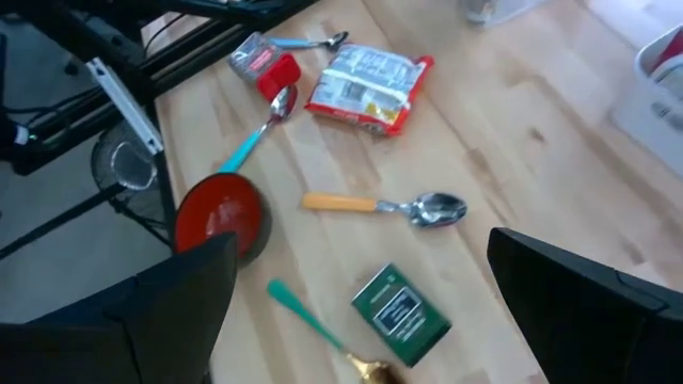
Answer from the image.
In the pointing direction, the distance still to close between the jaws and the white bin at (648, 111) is 21.8 cm.
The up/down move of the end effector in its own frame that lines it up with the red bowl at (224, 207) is 11.0 cm down.
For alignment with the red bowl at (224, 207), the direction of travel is left.
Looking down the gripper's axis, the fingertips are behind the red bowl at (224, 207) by 28.5 cm.
